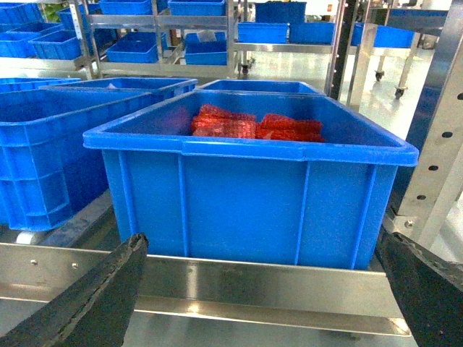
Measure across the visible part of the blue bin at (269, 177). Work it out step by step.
True span ≈ 31.6 cm
Edge pixels: (105, 166), (391, 186)
Span in the image = √((391 - 105)² + (186 - 166)²) = 287 px
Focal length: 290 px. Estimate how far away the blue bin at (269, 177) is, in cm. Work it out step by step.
Distance = focal length × true span / span in the image = 290 × 31.6 / 287 = 31.9 cm
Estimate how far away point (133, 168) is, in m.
0.332
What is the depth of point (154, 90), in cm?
76.9
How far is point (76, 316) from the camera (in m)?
0.065
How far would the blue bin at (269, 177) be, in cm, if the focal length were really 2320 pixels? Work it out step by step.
Distance = focal length × true span / span in the image = 2320 × 31.6 / 287 = 255.4 cm
